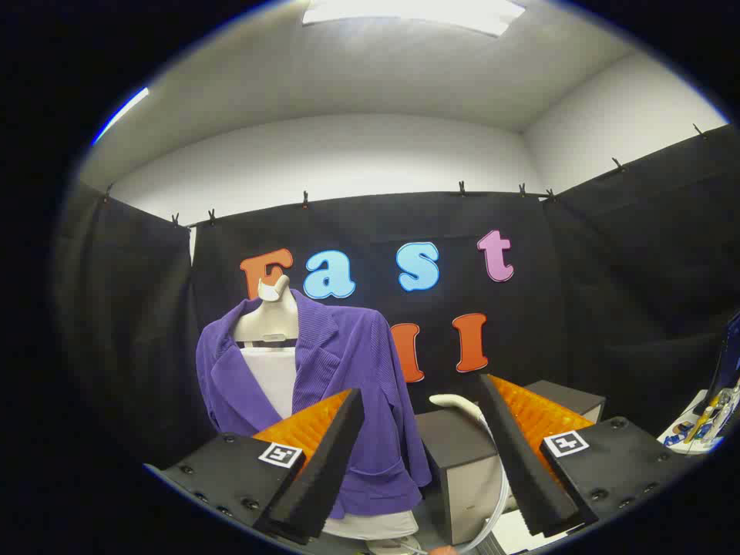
**how far away is the purple jacket seen at (351, 363) from the dark box seen at (459, 471)
A) 16.3 inches
B) 125.5 inches
C) 63.5 inches
D) 32.2 inches**
A

**Range to pixel (347, 270)?
A) 53.5 inches
B) 78.3 inches
C) 25.0 inches
D) 36.6 inches**
A

**What's the z-distance of the steamer seen at (459, 405) from the camera?
A) 19.0 inches
B) 29.9 inches**
B

**What's the z-distance of the purple jacket seen at (351, 363) from the camera?
A) 37.8 inches
B) 19.3 inches
C) 73.8 inches**
B

**Which sits further from the lens, the dark box seen at (459, 471) or pixel (439, 242)?
A) pixel (439, 242)
B) the dark box seen at (459, 471)**
A

**Is the white mannequin seen at (270, 316) in front of pixel (550, 307), as seen from the camera?
A) Yes
B) No**
A

